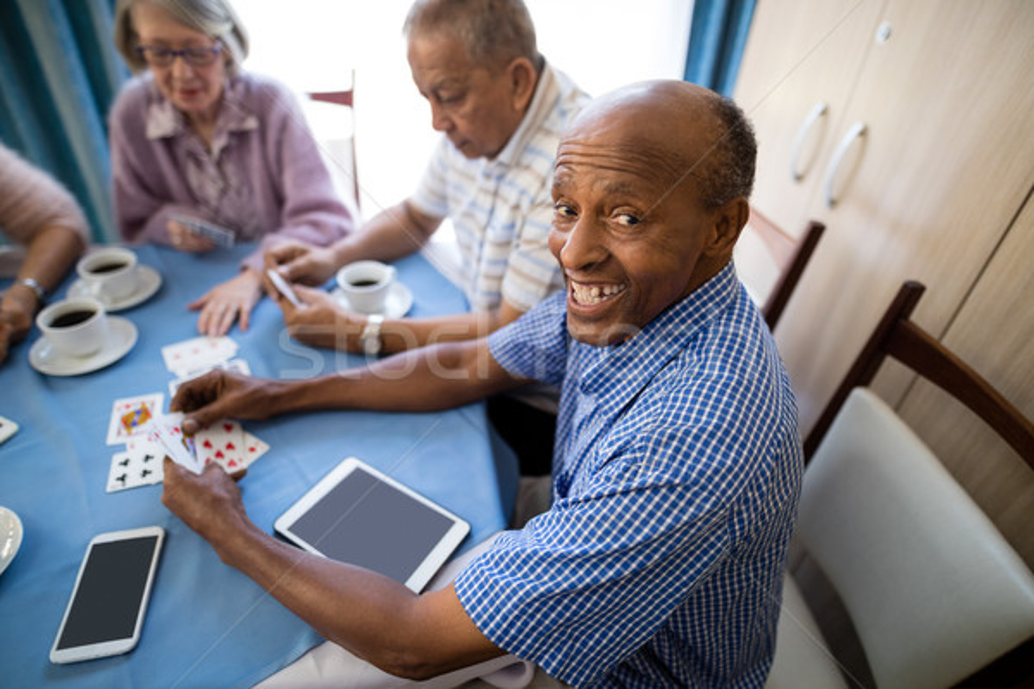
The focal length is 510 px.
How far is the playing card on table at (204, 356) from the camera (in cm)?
103.1
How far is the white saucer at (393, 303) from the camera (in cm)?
122.5
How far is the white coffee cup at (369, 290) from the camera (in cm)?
118.3
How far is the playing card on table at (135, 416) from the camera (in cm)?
88.5
